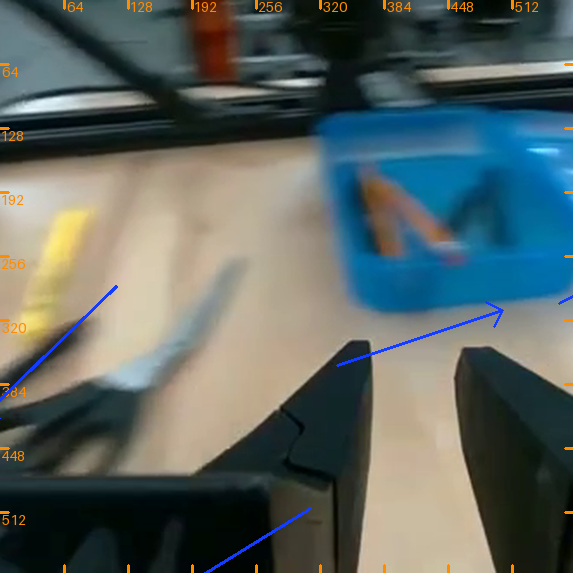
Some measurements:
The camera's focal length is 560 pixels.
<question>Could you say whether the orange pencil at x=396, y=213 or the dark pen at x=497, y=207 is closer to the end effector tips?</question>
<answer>The orange pencil sits closer.</answer>
